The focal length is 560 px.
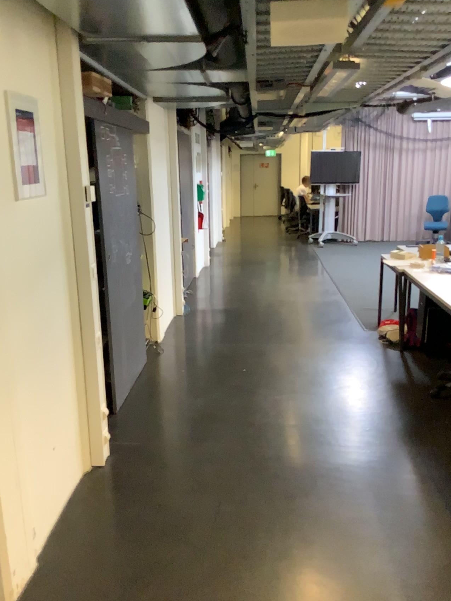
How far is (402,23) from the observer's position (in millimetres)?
2257

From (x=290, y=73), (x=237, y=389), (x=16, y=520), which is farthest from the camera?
(x=237, y=389)

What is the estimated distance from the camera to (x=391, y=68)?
128 inches

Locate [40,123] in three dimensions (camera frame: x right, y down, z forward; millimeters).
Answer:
(-794, -758, 2412)

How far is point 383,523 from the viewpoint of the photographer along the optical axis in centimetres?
256

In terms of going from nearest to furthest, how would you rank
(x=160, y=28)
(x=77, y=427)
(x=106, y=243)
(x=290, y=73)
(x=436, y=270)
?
(x=160, y=28) < (x=77, y=427) < (x=290, y=73) < (x=106, y=243) < (x=436, y=270)

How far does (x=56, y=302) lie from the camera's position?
2.63 m

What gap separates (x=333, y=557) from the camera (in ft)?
7.67

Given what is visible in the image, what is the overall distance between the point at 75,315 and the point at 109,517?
0.99 metres

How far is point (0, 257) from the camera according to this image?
201cm

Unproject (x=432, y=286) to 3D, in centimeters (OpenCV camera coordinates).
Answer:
(146, -10, 398)

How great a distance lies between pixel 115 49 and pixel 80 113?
0.39 m

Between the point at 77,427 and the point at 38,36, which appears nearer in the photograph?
the point at 38,36

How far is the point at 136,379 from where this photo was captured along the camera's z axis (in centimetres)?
423

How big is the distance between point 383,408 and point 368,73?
6.99 feet

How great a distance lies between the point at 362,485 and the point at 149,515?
108 cm

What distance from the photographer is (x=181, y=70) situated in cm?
339

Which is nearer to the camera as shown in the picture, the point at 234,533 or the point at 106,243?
the point at 234,533

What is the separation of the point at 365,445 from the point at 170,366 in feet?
6.20

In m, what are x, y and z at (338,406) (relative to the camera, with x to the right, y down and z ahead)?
(0.77, 0.71, 3.80)

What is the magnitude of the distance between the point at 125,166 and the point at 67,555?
246 cm

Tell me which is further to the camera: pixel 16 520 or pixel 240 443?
pixel 240 443

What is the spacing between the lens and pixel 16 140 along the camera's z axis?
2.14 metres
